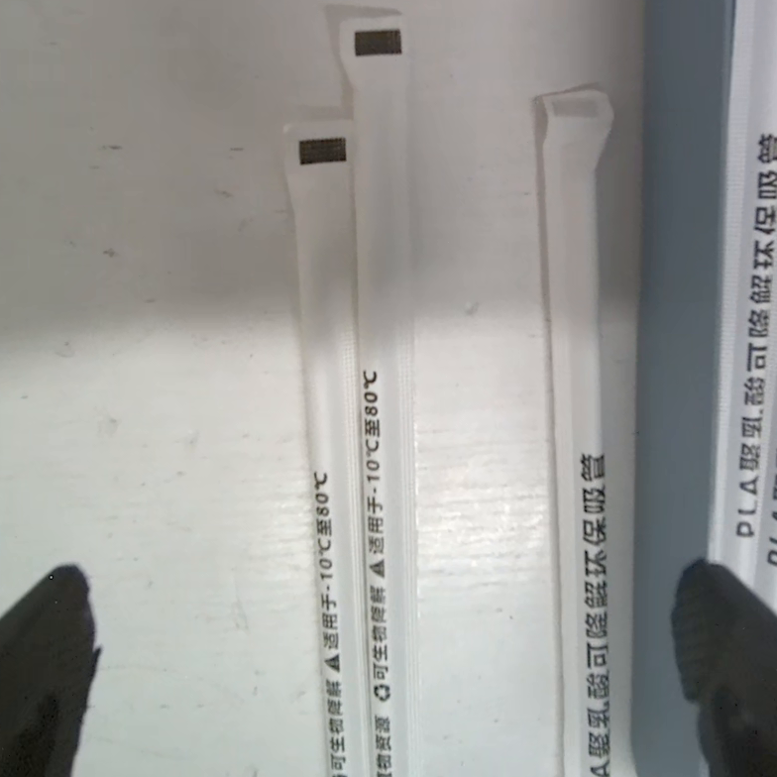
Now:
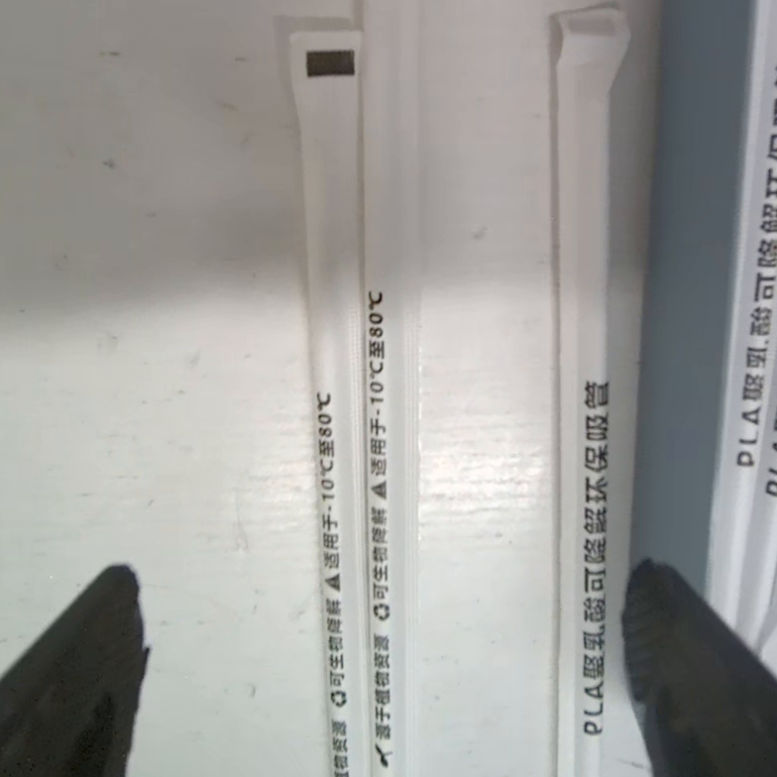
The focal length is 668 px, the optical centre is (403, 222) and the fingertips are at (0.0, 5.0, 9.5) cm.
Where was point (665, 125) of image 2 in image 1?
[651, 201]
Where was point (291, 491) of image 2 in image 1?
[290, 570]
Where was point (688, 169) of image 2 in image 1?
[673, 247]
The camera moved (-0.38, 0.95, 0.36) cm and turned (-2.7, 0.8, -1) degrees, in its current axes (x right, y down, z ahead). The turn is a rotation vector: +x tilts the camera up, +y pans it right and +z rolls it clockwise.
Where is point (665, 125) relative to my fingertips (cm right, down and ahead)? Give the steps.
Match in image 1: (651, 201)
Lens distortion: small, but non-square pixels can throw off triangulation
Estimated depth ≈ 14.7 cm
Right of the camera = (x - centre x) · depth / focal length = (665 - 403) · 14.7 / 668 = 5.8 cm
Down from the camera = (y - centre y) · depth / focal length = (125 - 222) · 14.7 / 668 = -2.1 cm
Offset = (right, down, depth) - fingertips = (5.8, -2.1, 14.7) - (0.0, 5.0, 9.5) = (5.8, -7.1, 5.2) cm
Between the fingers? no
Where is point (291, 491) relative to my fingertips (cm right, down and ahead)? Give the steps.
Match in image 1: (290, 570)
Lens distortion: small, but non-square pixels can throw off triangulation
Estimated depth ≈ 15.4 cm
Right of the camera ≈ -2.6 cm
Down from the camera ≈ 5.8 cm
Offset = (right, down, depth) - fingertips = (-2.6, 5.8, 15.4) - (0.0, 5.0, 9.5) = (-2.6, 0.8, 5.9) cm
Between the fingers? no
